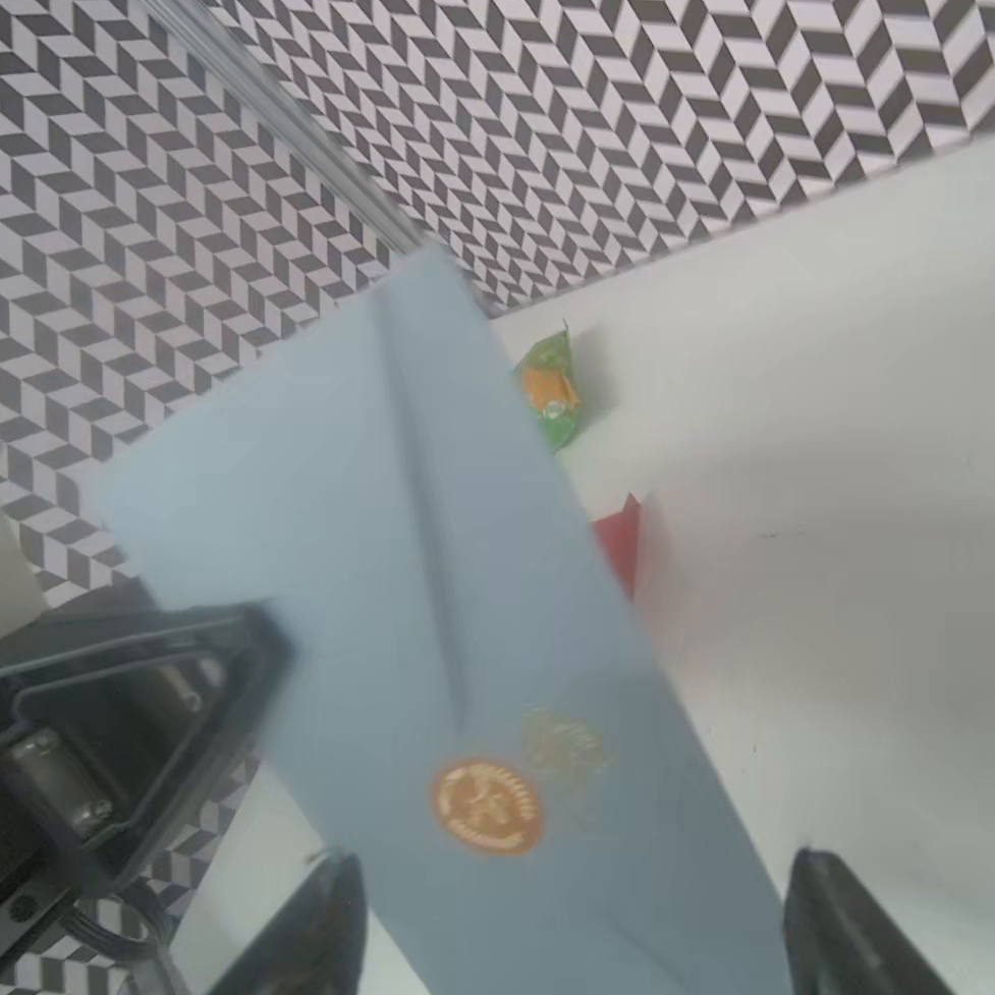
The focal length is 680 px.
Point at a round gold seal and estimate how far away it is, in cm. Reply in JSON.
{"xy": [485, 793], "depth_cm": 15.7}
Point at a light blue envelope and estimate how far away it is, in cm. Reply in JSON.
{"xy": [356, 488], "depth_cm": 14.1}
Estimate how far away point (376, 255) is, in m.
0.802
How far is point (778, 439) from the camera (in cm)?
41.8
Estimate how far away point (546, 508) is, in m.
0.134
